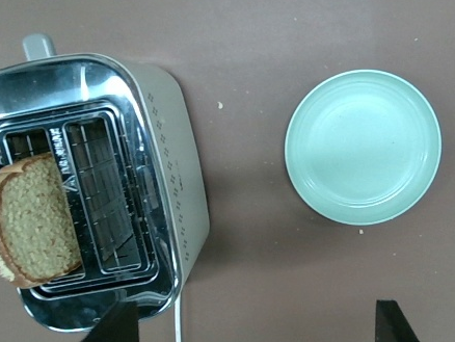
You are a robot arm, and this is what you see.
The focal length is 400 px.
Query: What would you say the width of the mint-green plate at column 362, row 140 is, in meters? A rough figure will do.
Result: 0.20 meters.
